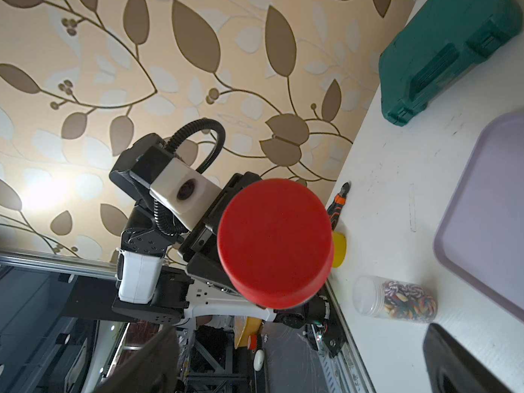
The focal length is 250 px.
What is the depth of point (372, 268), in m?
0.538
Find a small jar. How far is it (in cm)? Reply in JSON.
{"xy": [384, 298], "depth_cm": 35.3}
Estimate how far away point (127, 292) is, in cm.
44.7
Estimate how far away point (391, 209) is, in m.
0.529
